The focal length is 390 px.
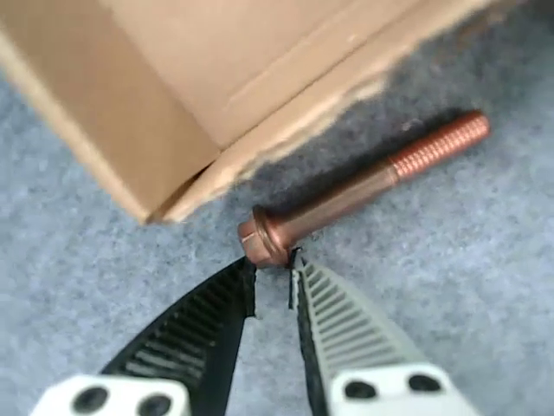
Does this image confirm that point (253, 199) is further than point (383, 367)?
Yes

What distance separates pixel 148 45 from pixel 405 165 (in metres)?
0.078

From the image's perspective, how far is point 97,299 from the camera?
13.9 cm

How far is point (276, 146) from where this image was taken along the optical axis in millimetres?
66

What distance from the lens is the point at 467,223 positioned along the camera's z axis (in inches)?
4.66

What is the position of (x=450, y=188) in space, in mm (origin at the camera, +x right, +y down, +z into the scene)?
(51, -5, 116)

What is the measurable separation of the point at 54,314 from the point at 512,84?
165 millimetres

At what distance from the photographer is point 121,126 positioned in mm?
79

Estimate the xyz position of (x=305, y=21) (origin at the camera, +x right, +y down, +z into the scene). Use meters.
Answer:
(0.008, -0.049, 0.103)

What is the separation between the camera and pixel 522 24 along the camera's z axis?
0.332 feet

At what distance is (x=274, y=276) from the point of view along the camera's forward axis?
0.426ft

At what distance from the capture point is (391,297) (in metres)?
0.128

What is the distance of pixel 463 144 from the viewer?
0.339ft

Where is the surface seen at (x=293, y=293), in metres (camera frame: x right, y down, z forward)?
(0.005, 0.025, 0.114)

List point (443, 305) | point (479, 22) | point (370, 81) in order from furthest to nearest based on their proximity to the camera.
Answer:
point (443, 305)
point (479, 22)
point (370, 81)

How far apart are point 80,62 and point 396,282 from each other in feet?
0.347

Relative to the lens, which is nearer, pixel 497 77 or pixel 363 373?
pixel 363 373

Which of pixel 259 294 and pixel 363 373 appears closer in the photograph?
pixel 363 373

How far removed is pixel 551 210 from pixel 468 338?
0.158 ft

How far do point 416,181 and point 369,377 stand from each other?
62 millimetres

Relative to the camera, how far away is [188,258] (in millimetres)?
131

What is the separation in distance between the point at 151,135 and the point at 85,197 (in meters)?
0.054

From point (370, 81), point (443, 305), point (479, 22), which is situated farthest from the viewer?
point (443, 305)
